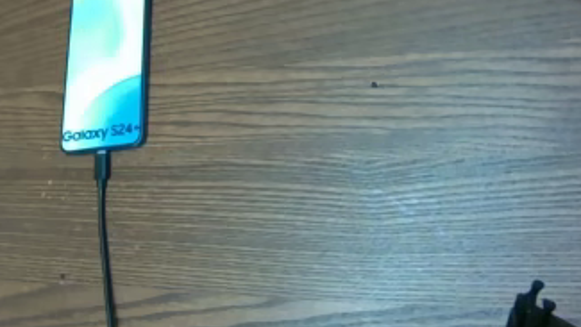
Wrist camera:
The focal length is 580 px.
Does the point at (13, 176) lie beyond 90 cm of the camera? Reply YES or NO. NO
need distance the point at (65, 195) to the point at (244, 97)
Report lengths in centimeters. ~16.4 cm
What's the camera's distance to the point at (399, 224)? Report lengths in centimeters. ~37.8 cm
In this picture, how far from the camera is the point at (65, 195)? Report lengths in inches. ~17.6 in
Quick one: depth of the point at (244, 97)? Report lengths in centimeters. ~42.4 cm
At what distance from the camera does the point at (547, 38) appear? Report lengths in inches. ~14.9 in
